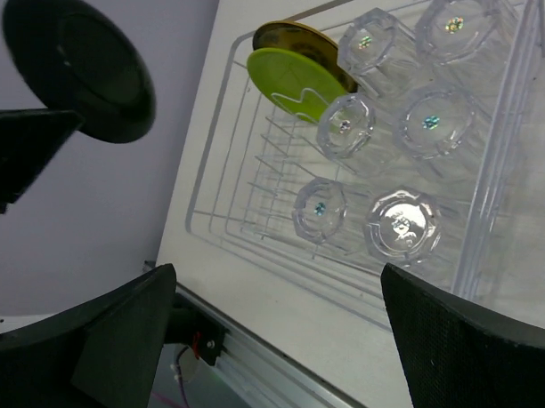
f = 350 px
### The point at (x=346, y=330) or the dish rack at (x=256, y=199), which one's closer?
point at (x=346, y=330)

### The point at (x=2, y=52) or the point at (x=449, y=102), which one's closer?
point at (x=449, y=102)

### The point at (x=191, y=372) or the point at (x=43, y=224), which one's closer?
point at (x=191, y=372)

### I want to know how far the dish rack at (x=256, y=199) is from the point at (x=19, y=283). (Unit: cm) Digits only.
54.1

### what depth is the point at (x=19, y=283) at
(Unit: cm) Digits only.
72.6

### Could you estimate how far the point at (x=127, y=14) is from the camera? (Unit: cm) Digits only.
78.7

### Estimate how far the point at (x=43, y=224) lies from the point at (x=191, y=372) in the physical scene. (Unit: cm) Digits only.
44.0

